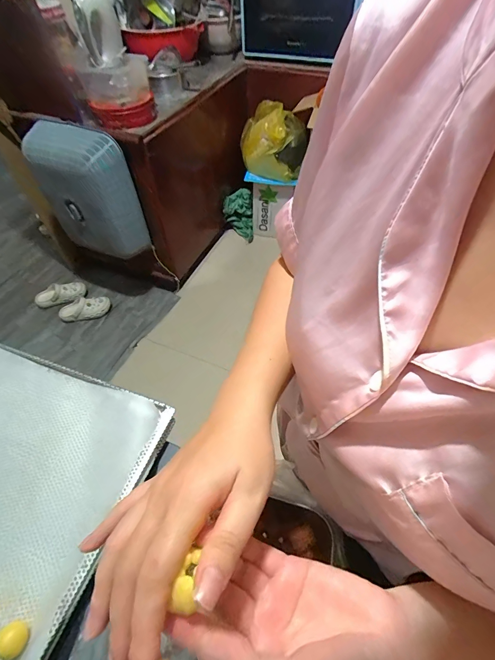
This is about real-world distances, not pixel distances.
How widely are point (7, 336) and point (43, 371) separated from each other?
130.8 centimetres

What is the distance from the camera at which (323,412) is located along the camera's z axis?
0.226 m

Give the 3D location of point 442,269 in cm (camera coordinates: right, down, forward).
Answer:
(9.9, -3.1, 16.7)

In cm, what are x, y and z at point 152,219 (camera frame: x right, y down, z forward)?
(-41.8, -49.1, 145.1)

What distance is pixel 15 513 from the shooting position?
421 millimetres

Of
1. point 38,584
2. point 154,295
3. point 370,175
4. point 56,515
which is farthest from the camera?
point 154,295

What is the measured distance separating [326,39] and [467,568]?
1969 mm

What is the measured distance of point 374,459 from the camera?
0.661 ft

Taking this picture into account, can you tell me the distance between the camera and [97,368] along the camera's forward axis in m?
1.507

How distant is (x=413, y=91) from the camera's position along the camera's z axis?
0.544 ft

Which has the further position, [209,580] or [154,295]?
[154,295]

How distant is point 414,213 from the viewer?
6.61 inches

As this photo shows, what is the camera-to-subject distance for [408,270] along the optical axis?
0.584 feet

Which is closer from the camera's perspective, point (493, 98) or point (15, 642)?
point (493, 98)

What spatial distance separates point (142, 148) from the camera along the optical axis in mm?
1183

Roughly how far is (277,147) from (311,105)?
0.220 metres

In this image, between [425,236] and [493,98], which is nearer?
[493,98]

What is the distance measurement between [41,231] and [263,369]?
8.180ft

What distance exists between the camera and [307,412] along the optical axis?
26.1 cm

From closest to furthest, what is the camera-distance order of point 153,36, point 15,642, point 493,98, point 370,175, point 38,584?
point 493,98 → point 370,175 → point 15,642 → point 38,584 → point 153,36

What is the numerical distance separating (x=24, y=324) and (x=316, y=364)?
6.022 feet

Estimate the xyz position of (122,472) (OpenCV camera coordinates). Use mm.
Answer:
(-166, 189, 436)

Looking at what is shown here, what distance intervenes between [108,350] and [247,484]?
1552 mm
